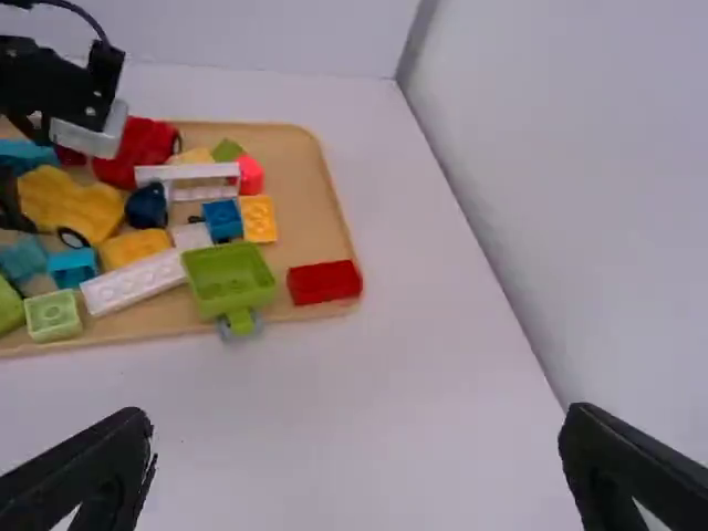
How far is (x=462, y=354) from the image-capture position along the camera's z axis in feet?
1.421

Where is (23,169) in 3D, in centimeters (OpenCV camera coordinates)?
(-31.1, -9.5, 40.2)

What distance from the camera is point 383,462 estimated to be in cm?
35.4

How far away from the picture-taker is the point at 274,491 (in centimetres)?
32.2

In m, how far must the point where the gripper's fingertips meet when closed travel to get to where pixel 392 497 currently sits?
0.287

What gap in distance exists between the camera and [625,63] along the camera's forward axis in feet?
1.200

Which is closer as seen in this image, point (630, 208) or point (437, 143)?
point (630, 208)

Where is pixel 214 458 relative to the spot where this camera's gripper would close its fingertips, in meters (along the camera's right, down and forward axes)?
(-0.107, 0.107, 0.230)

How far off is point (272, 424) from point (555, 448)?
0.262m

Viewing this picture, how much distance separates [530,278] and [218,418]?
0.354m

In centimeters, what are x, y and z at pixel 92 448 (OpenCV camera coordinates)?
(-4.7, 3.2, 7.7)

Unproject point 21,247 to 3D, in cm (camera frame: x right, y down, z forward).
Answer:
(-27.4, -1.9, 35.3)

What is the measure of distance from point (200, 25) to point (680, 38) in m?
0.515

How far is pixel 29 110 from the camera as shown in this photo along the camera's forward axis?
0.302 m

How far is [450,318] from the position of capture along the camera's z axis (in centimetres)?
45.5

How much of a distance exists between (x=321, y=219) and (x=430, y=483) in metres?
0.282

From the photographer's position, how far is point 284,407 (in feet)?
1.178

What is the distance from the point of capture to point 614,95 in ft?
1.238

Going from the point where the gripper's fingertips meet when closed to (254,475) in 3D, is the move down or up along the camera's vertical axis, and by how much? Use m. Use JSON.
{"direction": "down", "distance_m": 0.119}

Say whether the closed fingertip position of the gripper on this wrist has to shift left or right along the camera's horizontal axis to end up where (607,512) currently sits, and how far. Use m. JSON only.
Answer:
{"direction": "right", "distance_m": 0.046}

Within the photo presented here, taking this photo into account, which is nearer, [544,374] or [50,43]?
[544,374]

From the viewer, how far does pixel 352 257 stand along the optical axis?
0.459m

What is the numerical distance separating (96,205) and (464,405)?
0.383 m

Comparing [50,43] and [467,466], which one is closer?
[467,466]

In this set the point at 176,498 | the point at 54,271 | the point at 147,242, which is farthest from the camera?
the point at 147,242

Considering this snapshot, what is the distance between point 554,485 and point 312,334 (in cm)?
25.3

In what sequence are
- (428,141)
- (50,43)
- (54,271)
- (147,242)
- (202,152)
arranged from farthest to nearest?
(428,141)
(50,43)
(202,152)
(147,242)
(54,271)
